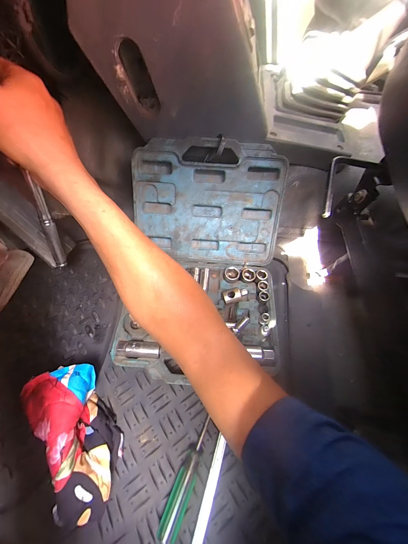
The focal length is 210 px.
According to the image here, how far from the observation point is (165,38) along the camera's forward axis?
243mm

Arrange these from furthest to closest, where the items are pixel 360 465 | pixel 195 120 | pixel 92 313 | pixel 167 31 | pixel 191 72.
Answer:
pixel 92 313, pixel 195 120, pixel 191 72, pixel 167 31, pixel 360 465

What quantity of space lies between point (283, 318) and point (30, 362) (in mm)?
399

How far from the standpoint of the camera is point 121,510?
0.829 feet

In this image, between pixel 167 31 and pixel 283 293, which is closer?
pixel 167 31

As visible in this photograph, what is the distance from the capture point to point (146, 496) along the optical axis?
259 millimetres

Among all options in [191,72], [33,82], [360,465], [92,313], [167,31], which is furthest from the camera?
[92,313]

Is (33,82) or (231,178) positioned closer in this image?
(33,82)

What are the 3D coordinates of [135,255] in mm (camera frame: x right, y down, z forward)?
(-72, -18, 227)

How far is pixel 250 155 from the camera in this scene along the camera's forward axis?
325 millimetres

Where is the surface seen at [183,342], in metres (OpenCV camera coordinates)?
(-0.023, 0.080, 0.244)

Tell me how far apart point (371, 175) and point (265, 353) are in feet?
0.971

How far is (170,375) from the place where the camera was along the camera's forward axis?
0.297 metres

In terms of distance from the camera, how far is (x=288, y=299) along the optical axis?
36.6cm

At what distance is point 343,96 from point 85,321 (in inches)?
22.52

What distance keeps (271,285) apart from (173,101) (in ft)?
1.017

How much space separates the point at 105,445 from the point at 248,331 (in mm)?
238

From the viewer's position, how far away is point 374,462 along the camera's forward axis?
16.3cm

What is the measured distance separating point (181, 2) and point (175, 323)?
0.337 metres

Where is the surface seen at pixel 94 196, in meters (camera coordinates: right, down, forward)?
(-0.107, -0.074, 0.210)

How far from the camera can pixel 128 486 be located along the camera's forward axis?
0.264m

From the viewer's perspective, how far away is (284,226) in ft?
1.453
